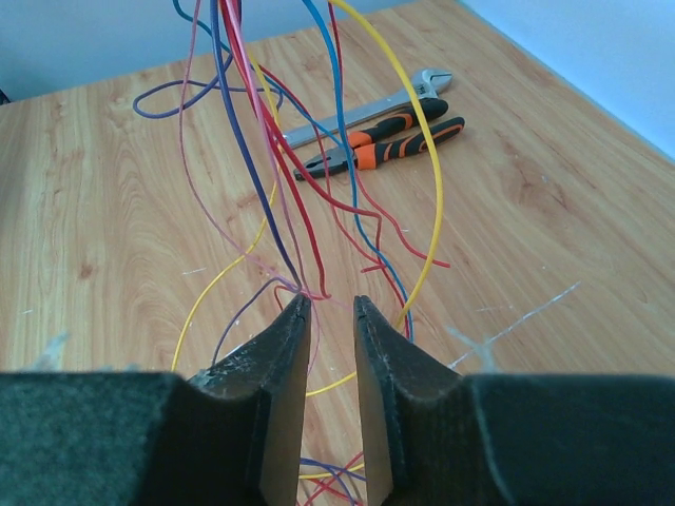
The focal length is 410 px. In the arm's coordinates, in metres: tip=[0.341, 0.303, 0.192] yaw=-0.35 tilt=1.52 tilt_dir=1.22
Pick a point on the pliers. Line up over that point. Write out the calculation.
Pliers: at (369, 152)
Going straight down, the gripper lands at: (334, 429)
Offset right in the image: about 0.039 m
Offset up in the image: about 0.267 m
Image right, in the arm's axes = (cos(yaw), sin(yaw)) = (cos(-0.35), sin(-0.35)) = (0.939, -0.343)
Image up, in the arm's axes = (-sin(yaw), cos(yaw)) = (0.343, 0.939)
Move = offset right * image right + offset up * image up = 0.039 * (0.939, -0.343) + 0.267 * (0.343, 0.939) = (0.128, 0.237) m
New position = tip + move = (0.341, 0.303) + (0.128, 0.237) = (0.469, 0.540) m
Distance to move = sqrt(0.128^2 + 0.237^2) = 0.269 m
Already lined up (within 0.02 m)? 0.269 >= 0.02, so no
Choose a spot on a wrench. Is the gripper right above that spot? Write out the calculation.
Wrench: at (429, 81)
Going straight down, the gripper lands at: (334, 429)
Offset right in the image: about 0.121 m
Offset up in the image: about 0.400 m
Image right, in the arm's axes = (cos(yaw), sin(yaw)) = (cos(-0.35), sin(-0.35)) = (0.939, -0.343)
Image up, in the arm's axes = (-sin(yaw), cos(yaw)) = (0.343, 0.939)
Move = offset right * image right + offset up * image up = 0.121 * (0.939, -0.343) + 0.400 * (0.343, 0.939) = (0.251, 0.334) m
New position = tip + move = (0.341, 0.303) + (0.251, 0.334) = (0.592, 0.637) m
Distance to move = sqrt(0.251^2 + 0.334^2) = 0.418 m
Lined up (within 0.02 m)? 0.418 >= 0.02, so no
